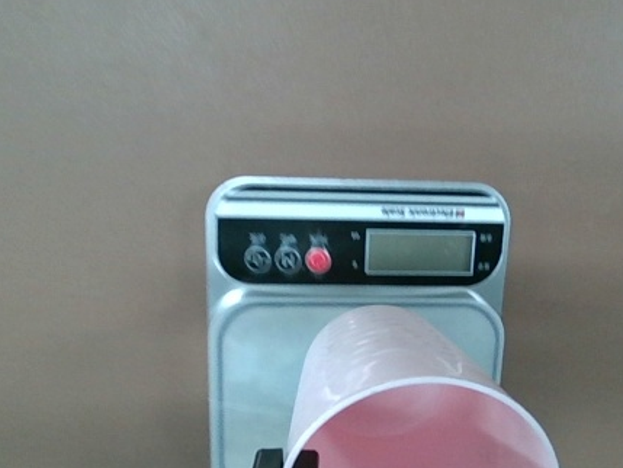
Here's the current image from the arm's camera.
The point at column 102, row 417 and the cup @ column 426, row 446 are 0.186 meters apart.
The point at column 594, row 390 and the point at column 254, row 154 are 0.235 meters apart.
The point at column 339, row 178 and the point at column 375, row 53 are 0.063 meters apart.
